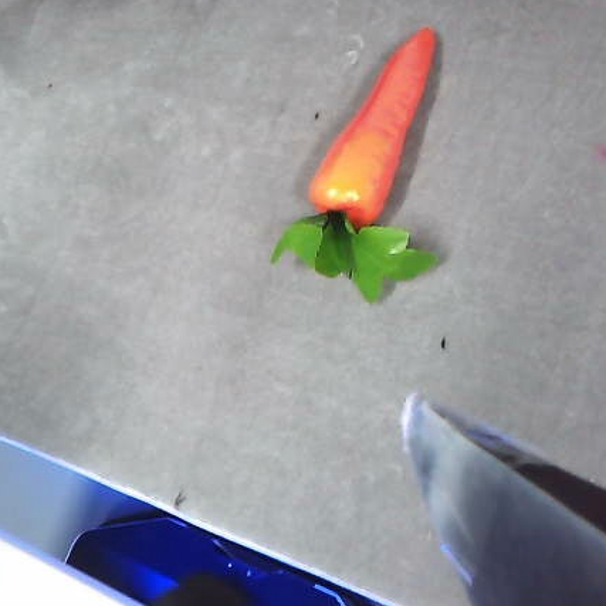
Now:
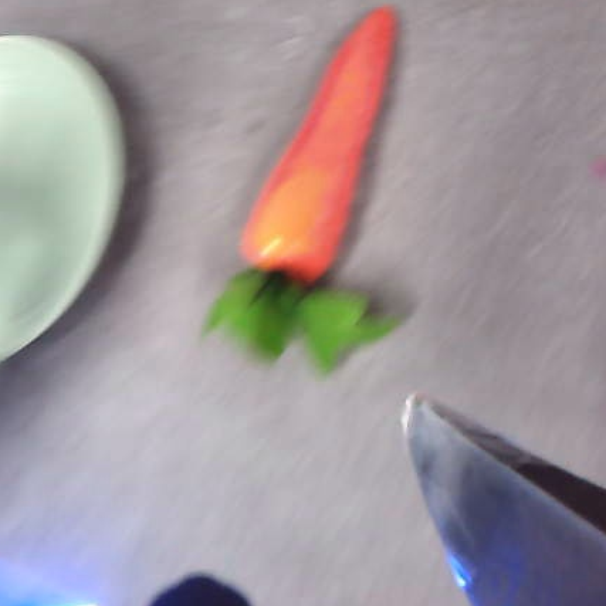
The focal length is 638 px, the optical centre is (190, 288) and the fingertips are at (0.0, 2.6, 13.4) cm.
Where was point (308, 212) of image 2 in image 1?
[365, 168]
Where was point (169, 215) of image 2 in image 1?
[241, 180]
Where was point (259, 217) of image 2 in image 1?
[322, 173]
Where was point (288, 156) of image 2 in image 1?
[347, 132]
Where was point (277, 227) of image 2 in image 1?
[339, 179]
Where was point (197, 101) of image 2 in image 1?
[268, 95]
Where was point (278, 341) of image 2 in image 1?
[336, 265]
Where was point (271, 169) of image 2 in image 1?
[331, 145]
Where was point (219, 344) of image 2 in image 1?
[281, 277]
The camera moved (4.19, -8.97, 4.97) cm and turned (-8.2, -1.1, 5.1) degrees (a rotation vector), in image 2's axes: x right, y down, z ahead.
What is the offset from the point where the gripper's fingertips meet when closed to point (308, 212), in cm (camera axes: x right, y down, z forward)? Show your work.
In image 1: (365, 168)
Lens distortion: small
Corrected for the turn = (365, 168) rotated by (8.2, 1.1, -5.1) degrees = (370, 53)
Shift in y = 53 - 212 = -159 px
Pixels from centre = 53 - 288 = -235 px
Depth = (focal length · move down - pixels from centre · move ahead) / shift = (638 · (-8.97) - (-235) · 4.97) / (-159) = (-5722.86 - (-1167.95)) / (-159) = -4554.91 / (-159) = 28.6 cm
Right of the camera = (x - centre x) · depth / focal length = (308 - 190) · 28.6 / 638 = 5.3 cm
Down from the camera = (y - centre y) · depth / focal length = (212 - 288) · 28.6 / 638 = -3.4 cm
Offset = (right, down, depth) - fingertips = (5.3, -3.4, 28.6) - (0.0, 2.6, 13.4) = (5.3, -6.0, 15.2) cm
Between the fingers? no
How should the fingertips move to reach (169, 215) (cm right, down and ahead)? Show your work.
In image 1: (241, 180)
Lens distortion: small
Corrected for the turn = (241, 180) rotated by (8.2, 1.1, -5.1) degrees = (241, 78)
Shift in y = 78 - 215 = -137 px
Pixels from centre = 78 - 288 = -210 px
Depth = (focal length · move down - pixels from centre · move ahead) / shift = (638 · (-8.97) - (-210) · 4.97) / (-137) = (-5722.86 - (-1043.7)) / (-137) = -4679.16 / (-137) = 34.2 cm
Right of the camera = (x - centre x) · depth / focal length = (169 - 190) · 34.2 / 638 = -1.1 cm
Down from the camera = (y - centre y) · depth / focal length = (215 - 288) · 34.2 / 638 = -3.9 cm
Offset = (right, down, depth) - fingertips = (-1.1, -3.9, 34.2) - (0.0, 2.6, 13.4) = (-1.1, -6.5, 20.8) cm
Between the fingers? no
